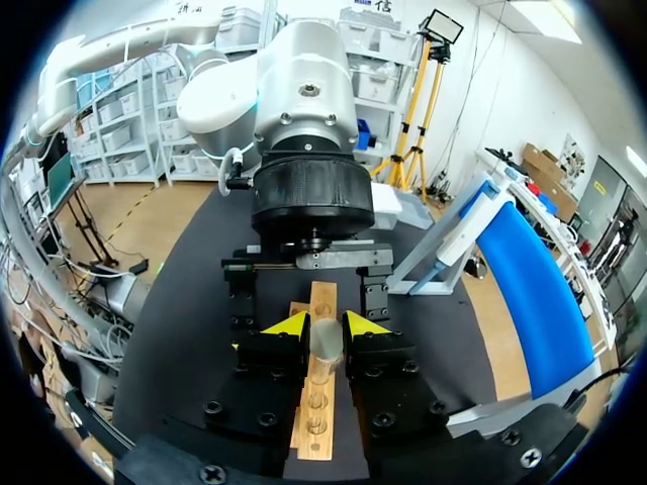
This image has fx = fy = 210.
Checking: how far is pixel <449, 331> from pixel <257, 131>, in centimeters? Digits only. 44.0
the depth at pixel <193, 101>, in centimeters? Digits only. 15.3
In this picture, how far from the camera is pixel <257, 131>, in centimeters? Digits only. 15.1
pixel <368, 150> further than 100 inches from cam no
